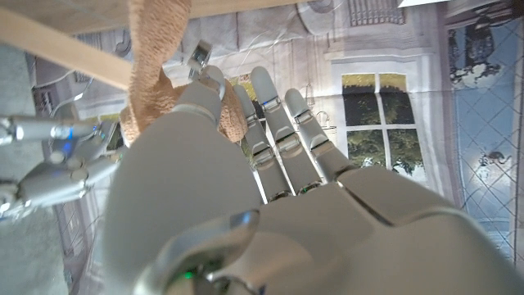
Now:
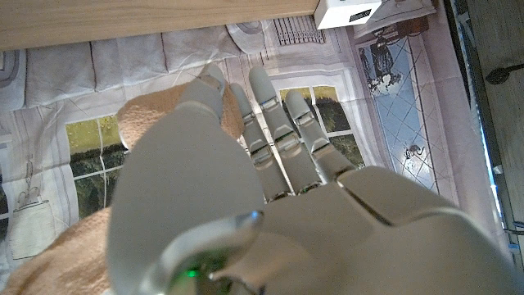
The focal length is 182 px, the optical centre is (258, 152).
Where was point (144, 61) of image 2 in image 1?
[220, 40]
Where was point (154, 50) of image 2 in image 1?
[229, 29]
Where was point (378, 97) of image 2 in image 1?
[461, 90]
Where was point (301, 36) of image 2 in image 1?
[377, 15]
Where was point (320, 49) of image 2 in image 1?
[397, 31]
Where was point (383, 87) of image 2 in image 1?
[471, 79]
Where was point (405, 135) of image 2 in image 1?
[487, 139]
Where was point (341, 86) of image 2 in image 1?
[413, 75]
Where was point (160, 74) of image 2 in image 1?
[232, 52]
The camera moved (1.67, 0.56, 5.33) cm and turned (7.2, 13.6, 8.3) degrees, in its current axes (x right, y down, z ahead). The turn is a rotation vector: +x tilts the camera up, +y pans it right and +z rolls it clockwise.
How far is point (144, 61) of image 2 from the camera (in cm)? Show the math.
In image 1: (220, 40)
Lens distortion: small, but non-square pixels can throw off triangulation
Depth ≈ 46.5 cm
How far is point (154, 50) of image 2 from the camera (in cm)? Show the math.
In image 1: (229, 29)
Lens distortion: small, but non-square pixels can throw off triangulation
Depth ≈ 47.0 cm
